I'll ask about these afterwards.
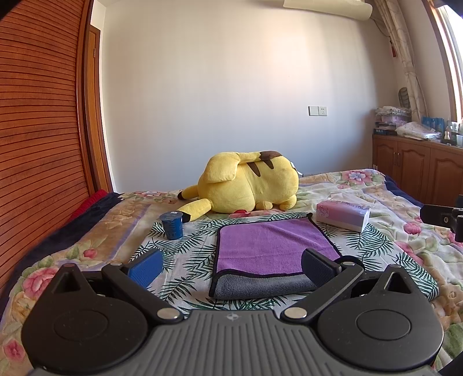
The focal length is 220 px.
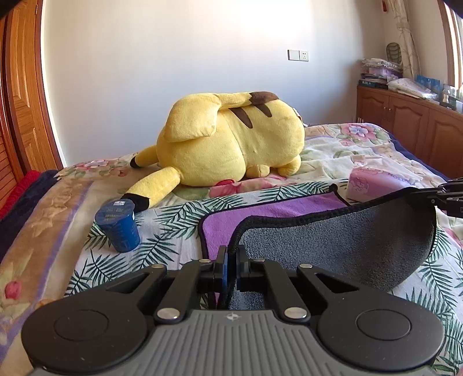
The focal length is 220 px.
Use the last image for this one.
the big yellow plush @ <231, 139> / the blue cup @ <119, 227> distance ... 322 millimeters
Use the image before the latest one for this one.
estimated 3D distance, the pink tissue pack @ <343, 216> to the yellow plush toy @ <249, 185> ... 357 millimeters
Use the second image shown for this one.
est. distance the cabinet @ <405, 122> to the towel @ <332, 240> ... 1512 millimeters
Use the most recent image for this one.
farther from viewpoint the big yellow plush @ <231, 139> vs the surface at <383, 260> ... the big yellow plush @ <231, 139>
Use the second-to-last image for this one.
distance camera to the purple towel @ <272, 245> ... 511 millimeters
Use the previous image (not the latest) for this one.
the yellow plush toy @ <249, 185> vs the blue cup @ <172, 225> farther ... the yellow plush toy
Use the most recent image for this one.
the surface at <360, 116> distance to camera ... 1524 millimeters
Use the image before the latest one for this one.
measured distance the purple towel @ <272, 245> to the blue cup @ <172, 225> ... 272 millimeters
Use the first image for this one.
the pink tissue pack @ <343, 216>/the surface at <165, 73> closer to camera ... the pink tissue pack @ <343, 216>
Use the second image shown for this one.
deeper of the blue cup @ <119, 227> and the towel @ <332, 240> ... the blue cup
